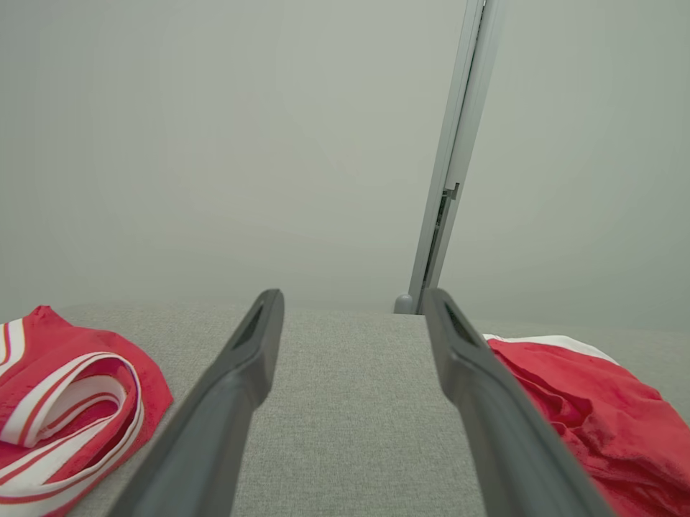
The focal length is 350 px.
From the lens, the point at column 532, row 229 is about 29.7 inches away.
The range from the camera to the point at column 392, row 240 is 29.3 inches.
From the lens, the point at column 147, row 324 is about 15.2 inches away.
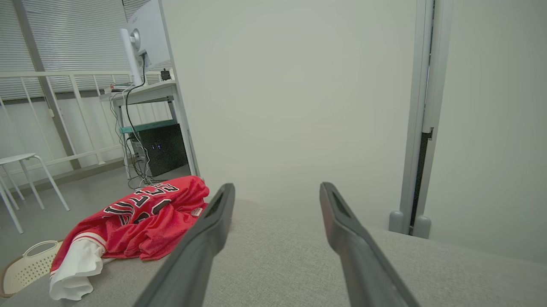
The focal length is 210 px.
From the lens, the point at column 307, row 134 is about 28.8 inches away.
The range from the camera to the point at column 210, row 109 is 37.6 inches.
From the lens, the point at column 359, row 269 is about 2.5 inches away.
